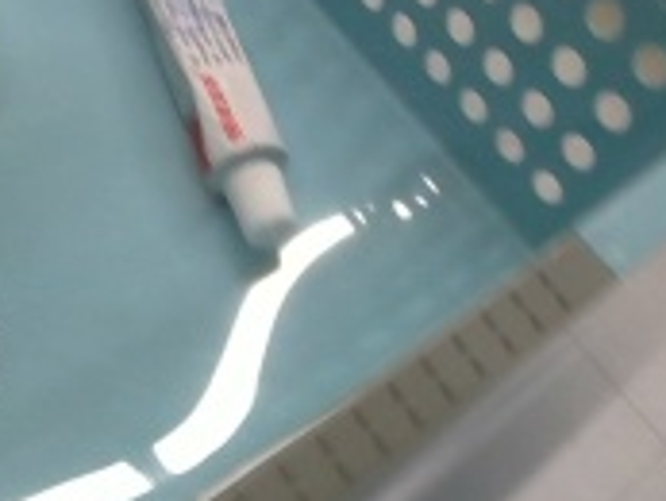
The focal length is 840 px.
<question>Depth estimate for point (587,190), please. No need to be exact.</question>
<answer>206 millimetres</answer>
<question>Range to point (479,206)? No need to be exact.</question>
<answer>235 millimetres</answer>
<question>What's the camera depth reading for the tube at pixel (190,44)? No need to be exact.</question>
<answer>216 millimetres</answer>
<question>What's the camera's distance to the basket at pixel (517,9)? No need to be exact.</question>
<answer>200 millimetres</answer>
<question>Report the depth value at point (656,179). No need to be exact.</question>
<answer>148 millimetres</answer>
